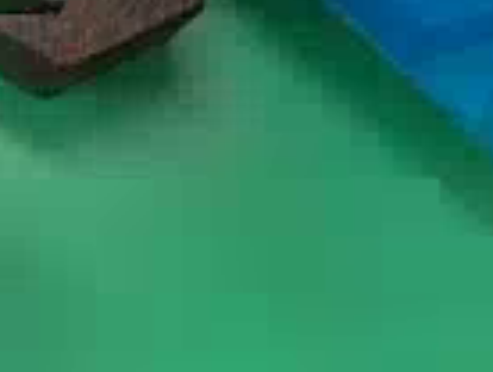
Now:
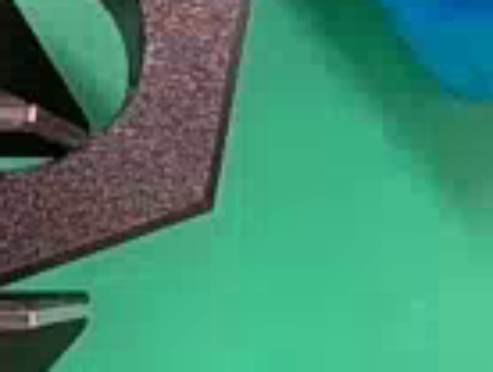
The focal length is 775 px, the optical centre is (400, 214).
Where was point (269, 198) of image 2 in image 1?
[375, 294]
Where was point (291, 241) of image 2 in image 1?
[401, 328]
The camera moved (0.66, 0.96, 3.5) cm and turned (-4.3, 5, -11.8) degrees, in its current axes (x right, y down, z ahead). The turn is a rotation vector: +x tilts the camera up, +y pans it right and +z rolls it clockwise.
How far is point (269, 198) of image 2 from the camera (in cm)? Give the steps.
In image 1: (375, 294)
Lens distortion: small
With the camera's turn undone = (375, 294) rotated by (4.3, -5, 11.8) degrees = (298, 223)
Disparity in x = 298 - 269 = 29 px
Pixels from centre = 298 - 400 = -102 px
Depth = (focal length · move right - pixels from centre · move ahead) / disparity = (775 · 0.66 - (-102) · 3.5) / 29 = (511.5 - (-357)) / 29 = 868.5 / 29 = 29.9 cm
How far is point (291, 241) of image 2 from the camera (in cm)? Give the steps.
In image 1: (401, 328)
Lens distortion: small
With the camera's turn undone = (401, 328) rotated by (4.3, -5, 11.8) degrees = (317, 261)
Disparity in x = 317 - 291 = 26 px
Pixels from centre = 317 - 400 = -83 px
Depth = (focal length · move right - pixels from centre · move ahead) / disparity = (775 · 0.66 - (-83) · 3.5) / 26 = (511.5 - (-290.5)) / 26 = 802 / 26 = 30.8 cm
